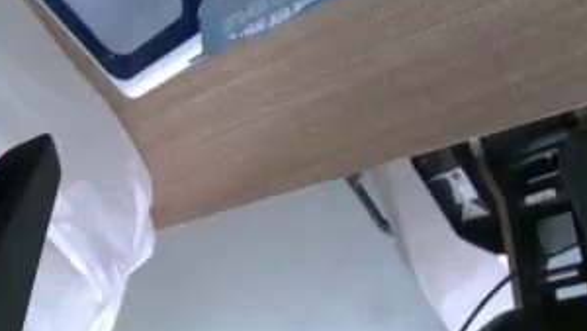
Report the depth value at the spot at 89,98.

41.2 cm

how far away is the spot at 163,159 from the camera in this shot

45.7 cm

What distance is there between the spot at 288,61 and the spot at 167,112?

10.4 cm

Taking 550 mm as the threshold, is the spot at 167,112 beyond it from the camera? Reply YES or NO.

NO

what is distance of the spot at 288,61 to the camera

37.9 cm

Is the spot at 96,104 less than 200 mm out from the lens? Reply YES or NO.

NO

